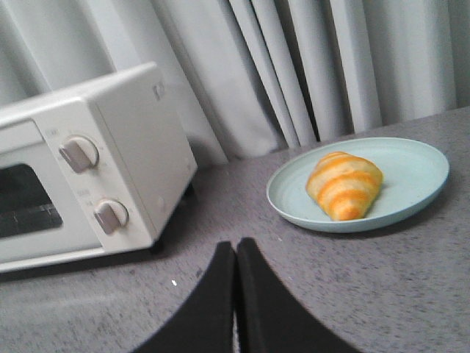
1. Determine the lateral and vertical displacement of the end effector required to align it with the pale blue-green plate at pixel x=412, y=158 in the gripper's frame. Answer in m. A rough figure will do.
Aligning the claw with the pale blue-green plate at pixel x=412, y=158 in the tool frame takes 0.22m right and 0.07m down.
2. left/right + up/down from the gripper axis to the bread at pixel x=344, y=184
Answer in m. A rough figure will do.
Aligning the claw with the bread at pixel x=344, y=184 in the gripper frame takes 0.11m right and 0.08m down.
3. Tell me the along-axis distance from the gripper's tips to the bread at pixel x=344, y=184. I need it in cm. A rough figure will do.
It's 25cm.
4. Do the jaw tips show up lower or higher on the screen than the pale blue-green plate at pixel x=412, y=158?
The jaw tips are lower in the image.
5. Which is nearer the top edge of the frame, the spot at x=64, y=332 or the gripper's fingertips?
The gripper's fingertips are closer to the top edge than the spot at x=64, y=332.
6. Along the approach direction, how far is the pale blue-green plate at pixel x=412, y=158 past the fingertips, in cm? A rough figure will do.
Still 32cm.
